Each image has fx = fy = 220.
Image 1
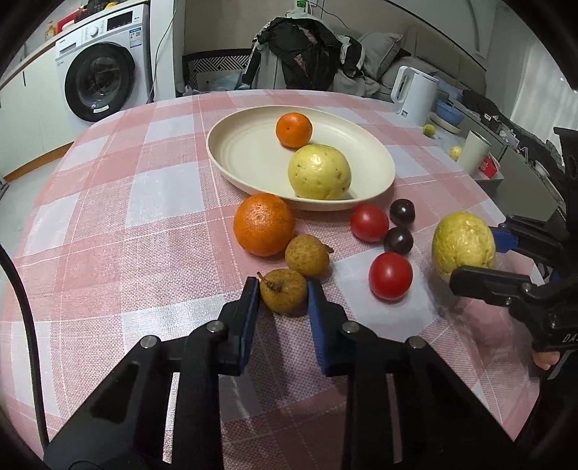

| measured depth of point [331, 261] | 157 mm. |
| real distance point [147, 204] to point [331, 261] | 165 mm. |
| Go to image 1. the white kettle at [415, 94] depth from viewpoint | 640 mm. |
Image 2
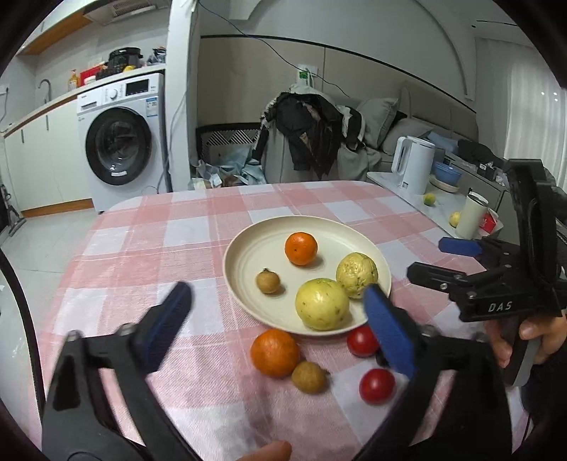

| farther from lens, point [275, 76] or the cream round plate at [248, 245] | Point [275, 76]. |
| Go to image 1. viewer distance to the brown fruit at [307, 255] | 130 mm. |
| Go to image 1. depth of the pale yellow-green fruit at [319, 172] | 153 mm. |
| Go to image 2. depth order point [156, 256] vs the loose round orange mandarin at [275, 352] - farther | Point [156, 256]. |
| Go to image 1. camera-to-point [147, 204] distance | 173 mm. |
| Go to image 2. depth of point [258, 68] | 1459 mm. |
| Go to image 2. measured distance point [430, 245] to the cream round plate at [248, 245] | 320 mm. |
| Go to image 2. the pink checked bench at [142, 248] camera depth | 282 mm. |
